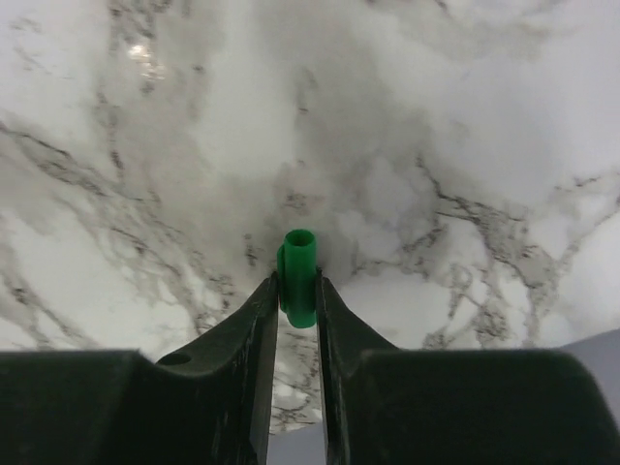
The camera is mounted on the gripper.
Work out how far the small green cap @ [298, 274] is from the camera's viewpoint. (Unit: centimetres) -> 13.6 centimetres.
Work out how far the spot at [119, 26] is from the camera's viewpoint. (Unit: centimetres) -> 9.4 centimetres.
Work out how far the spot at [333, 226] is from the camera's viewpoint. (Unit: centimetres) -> 13.5 centimetres.
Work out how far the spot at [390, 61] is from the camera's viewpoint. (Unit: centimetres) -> 10.2 centimetres.
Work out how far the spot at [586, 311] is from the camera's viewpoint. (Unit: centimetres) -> 17.2 centimetres.
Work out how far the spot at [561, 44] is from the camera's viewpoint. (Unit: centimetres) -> 10.1 centimetres.
